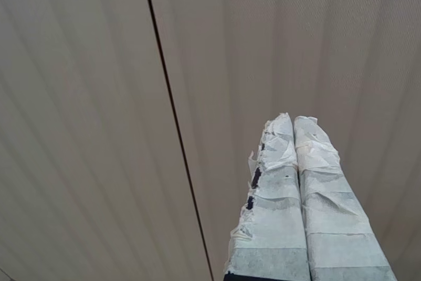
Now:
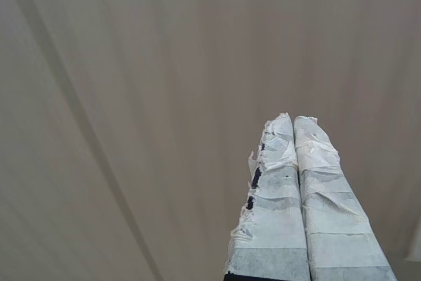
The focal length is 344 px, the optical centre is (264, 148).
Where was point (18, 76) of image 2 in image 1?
[122, 74]
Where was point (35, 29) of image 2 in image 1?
[152, 27]
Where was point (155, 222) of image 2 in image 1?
[223, 222]
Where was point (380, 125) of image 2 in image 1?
out of view
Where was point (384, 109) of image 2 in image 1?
out of view
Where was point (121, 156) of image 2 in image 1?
[206, 155]
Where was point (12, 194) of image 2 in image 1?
[85, 193]
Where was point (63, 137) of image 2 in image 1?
[152, 135]
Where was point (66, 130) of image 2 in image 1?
[157, 129]
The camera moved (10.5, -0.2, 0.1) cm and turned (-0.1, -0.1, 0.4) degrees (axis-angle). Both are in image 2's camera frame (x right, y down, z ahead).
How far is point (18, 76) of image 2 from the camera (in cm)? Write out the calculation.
In image 1: (122, 74)
Lens distortion: small
Corrected for the turn = (122, 74) rotated by (0.1, 0.1, -0.4) degrees = (122, 74)
Shift in x = 122 - 18 = 104 px
Pixels from centre = 122 - 264 = -142 px
Depth = (focal length × move right - pixels from centre × move ahead) / shift = (344 × 10.5 - (-142) × 0.1) / 104 = (3612 - (-14.2)) / 104 = 3626.2 / 104 = 34.9 cm
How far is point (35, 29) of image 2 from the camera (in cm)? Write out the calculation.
In image 1: (152, 27)
Lens distortion: small
Corrected for the turn = (152, 27) rotated by (0.1, 0.1, -0.4) degrees = (152, 27)
Shift in x = 152 - 35 = 117 px
Pixels from centre = 152 - 264 = -112 px
Depth = (focal length × move right - pixels from centre × move ahead) / shift = (344 × 10.5 - (-112) × 0.1) / 117 = (3612 - (-11.2)) / 117 = 3623.2 / 117 = 31.0 cm
